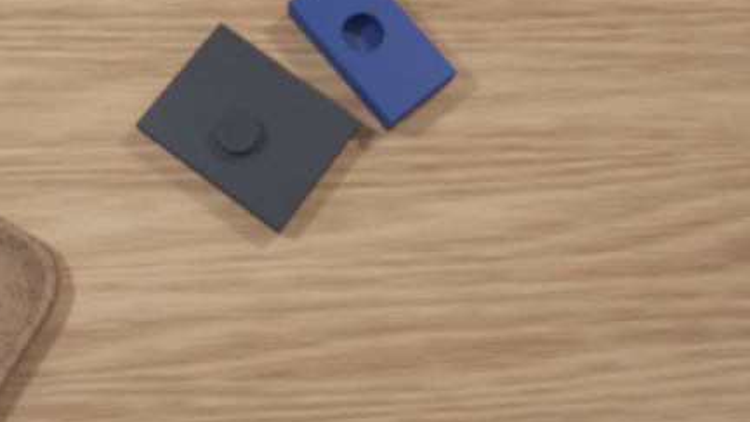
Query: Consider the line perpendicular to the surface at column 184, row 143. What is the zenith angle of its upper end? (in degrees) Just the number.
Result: 0
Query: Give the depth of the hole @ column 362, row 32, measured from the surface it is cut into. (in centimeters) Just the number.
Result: 1.2
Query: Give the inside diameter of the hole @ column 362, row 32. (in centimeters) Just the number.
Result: 2.4
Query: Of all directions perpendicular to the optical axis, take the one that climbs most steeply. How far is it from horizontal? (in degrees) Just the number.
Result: 13
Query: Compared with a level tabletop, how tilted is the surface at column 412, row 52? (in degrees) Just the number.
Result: 0
